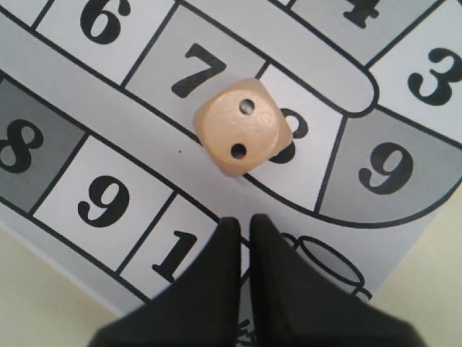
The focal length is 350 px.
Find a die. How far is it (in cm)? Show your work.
Location: (242, 129)
Endpoints: (207, 150), (276, 105)
Apparent span = sqrt((276 - 207)^2 + (150 - 105)^2) = 82 px
Real span ≈ 2.9 cm
Distance = focal length * real span / apparent span = 350 * 2.9 / 82 = 12.4 cm
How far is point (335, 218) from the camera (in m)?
0.152
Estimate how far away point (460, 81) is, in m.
0.147
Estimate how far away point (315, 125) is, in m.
0.151
